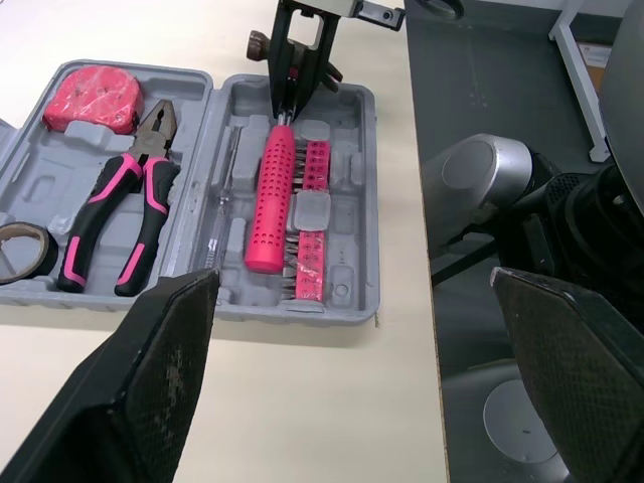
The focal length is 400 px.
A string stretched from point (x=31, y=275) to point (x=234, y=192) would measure 128 mm.
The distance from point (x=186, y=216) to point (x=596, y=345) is 223 mm.
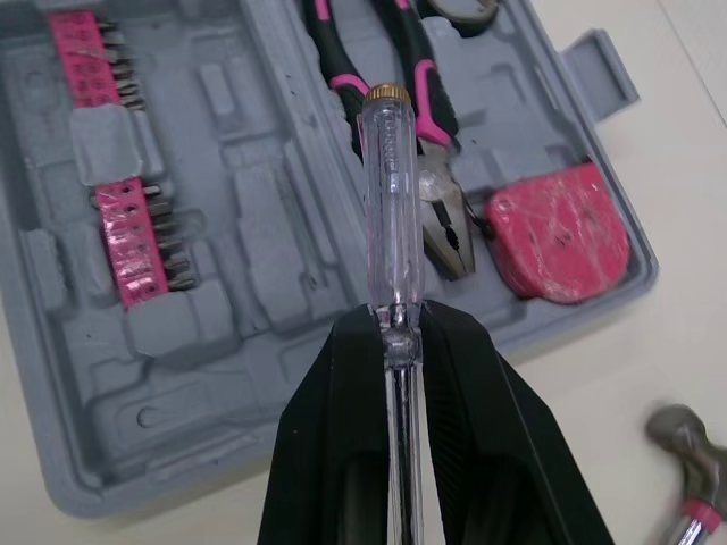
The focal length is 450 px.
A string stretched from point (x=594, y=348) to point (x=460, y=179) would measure 100 mm.
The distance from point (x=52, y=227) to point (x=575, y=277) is 208 mm.
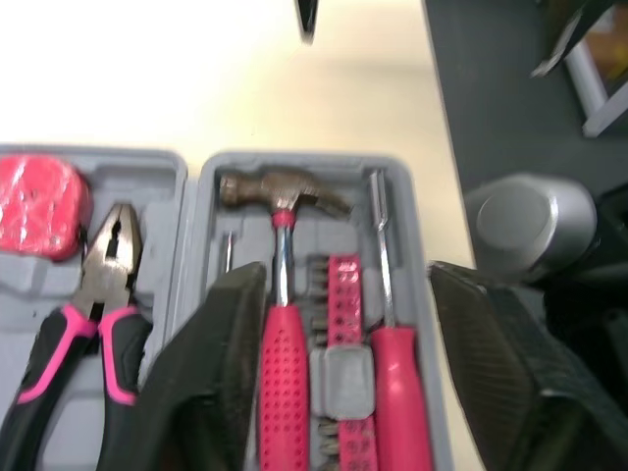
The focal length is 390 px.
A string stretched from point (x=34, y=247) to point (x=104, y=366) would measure 73 mm.
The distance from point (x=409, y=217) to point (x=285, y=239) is 69 mm.
